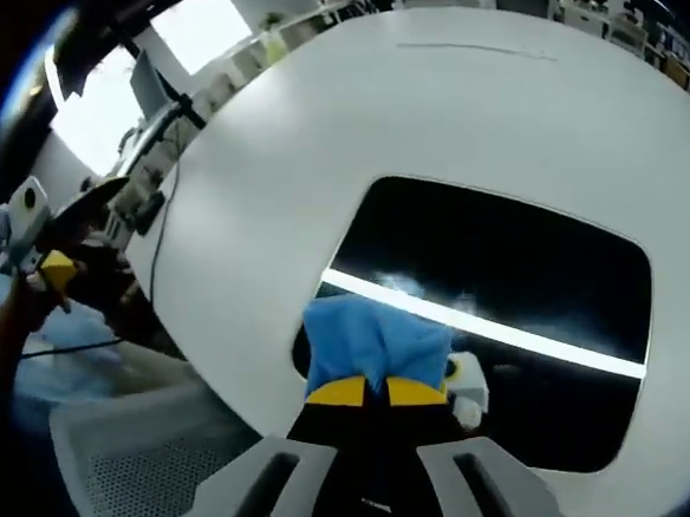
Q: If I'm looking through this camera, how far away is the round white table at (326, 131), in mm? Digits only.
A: 259
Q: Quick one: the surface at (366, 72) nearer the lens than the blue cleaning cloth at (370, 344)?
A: no
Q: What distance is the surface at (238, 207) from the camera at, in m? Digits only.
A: 0.258
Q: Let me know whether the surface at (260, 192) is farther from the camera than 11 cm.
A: yes
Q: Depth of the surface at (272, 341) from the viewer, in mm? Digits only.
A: 168
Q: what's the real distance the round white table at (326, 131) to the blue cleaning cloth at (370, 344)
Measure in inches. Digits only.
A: 9.4
